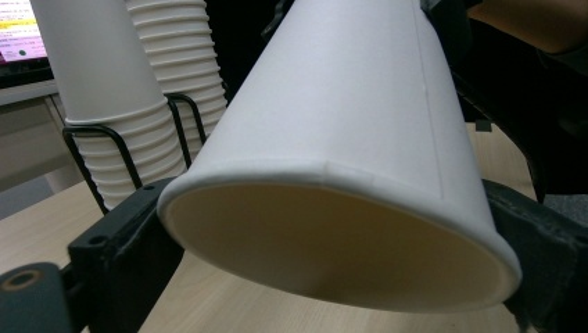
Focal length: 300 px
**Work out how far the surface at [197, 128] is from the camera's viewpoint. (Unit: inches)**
It's roughly 13.2 in from the lens.

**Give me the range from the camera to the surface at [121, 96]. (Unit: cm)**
24.7 cm.

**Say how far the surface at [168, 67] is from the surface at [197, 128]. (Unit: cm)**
approx 6.9 cm

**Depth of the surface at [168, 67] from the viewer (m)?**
That's 0.303 m.

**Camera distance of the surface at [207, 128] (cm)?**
Its depth is about 34.6 cm.

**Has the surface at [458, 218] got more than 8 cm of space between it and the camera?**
Nope

